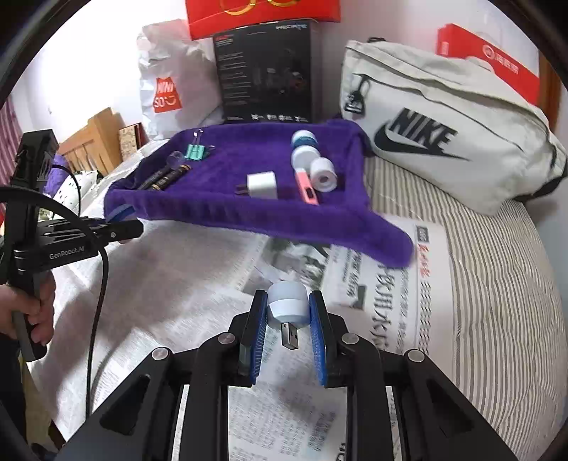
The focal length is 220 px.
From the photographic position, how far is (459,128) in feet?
0.59

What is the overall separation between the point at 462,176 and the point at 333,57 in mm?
354

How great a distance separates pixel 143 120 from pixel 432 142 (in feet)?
2.14

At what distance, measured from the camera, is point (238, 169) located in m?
0.29

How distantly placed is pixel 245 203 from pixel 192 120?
0.38 metres

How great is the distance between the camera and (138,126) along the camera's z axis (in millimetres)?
623

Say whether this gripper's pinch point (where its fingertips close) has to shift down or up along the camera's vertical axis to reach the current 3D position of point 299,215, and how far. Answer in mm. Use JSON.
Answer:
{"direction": "up", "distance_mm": 58}

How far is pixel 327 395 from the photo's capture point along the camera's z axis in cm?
10.8

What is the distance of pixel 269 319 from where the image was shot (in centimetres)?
10.5

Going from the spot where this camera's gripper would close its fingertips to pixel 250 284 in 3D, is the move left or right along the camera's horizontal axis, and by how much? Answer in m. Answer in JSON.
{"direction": "left", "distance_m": 0.033}

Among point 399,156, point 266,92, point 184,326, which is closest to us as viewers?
point 184,326

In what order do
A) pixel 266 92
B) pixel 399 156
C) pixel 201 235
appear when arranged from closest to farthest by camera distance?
pixel 201 235
pixel 399 156
pixel 266 92

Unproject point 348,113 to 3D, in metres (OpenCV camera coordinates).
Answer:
(0.094, -0.201, 0.291)

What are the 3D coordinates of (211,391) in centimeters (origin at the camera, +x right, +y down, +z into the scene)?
(-2.3, 4.6, 5.2)

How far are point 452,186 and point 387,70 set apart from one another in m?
0.19

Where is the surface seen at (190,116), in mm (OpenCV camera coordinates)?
(-221, -281, 398)

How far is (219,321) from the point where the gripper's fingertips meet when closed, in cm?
6.3

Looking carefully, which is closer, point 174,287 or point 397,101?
point 174,287

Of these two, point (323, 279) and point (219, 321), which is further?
point (323, 279)

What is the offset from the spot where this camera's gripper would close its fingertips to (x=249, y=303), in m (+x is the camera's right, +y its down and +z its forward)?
(-0.031, 0.011, 0.033)

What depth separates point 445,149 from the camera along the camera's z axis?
208mm

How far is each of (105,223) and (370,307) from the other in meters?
0.25

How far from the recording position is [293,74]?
0.32 m

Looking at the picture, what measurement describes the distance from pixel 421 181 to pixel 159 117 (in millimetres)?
548

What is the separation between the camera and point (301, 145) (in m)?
0.26

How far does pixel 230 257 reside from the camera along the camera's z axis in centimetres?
19.4

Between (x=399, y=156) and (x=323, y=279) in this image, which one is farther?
(x=399, y=156)
